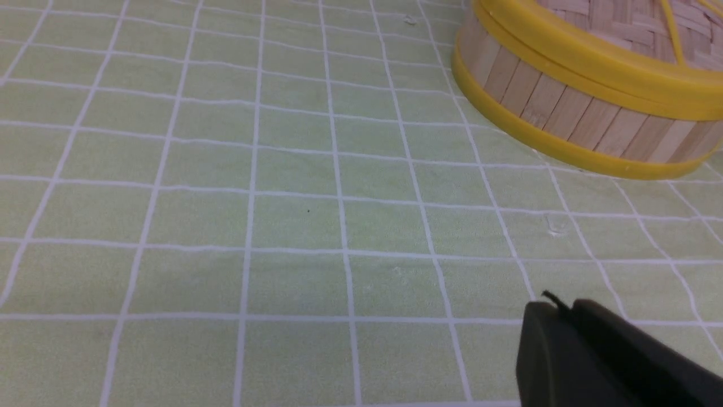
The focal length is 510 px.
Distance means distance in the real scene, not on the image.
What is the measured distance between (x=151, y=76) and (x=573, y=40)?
263mm

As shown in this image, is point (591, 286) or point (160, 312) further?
point (591, 286)

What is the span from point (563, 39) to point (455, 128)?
0.283 ft

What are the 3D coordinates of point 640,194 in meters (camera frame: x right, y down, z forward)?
(0.185, -0.010, 0.344)

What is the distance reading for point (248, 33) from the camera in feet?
1.27

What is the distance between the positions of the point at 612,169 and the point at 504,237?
11.2 cm

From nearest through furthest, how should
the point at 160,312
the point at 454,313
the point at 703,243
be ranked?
1. the point at 160,312
2. the point at 454,313
3. the point at 703,243

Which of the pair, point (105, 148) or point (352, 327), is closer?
point (352, 327)

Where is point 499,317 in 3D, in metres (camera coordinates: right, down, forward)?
(0.066, 0.053, 0.250)

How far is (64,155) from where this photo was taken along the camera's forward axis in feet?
0.86

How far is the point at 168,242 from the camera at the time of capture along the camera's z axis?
24.0cm

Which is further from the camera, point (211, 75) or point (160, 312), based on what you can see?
point (211, 75)

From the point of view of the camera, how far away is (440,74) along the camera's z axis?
0.40m

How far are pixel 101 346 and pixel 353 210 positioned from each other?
0.14 m

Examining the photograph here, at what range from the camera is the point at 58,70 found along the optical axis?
31.0 centimetres

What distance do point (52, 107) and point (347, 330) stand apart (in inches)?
8.21

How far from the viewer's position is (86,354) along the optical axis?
0.20 metres

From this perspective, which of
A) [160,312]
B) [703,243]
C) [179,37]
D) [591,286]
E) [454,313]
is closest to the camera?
[160,312]

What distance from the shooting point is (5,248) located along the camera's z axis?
22.1 cm

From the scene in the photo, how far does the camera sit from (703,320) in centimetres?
27.6

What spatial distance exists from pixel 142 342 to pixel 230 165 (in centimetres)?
11.2

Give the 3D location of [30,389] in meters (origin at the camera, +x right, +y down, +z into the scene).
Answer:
(-0.120, 0.065, 0.184)

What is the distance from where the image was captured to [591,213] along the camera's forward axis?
321mm
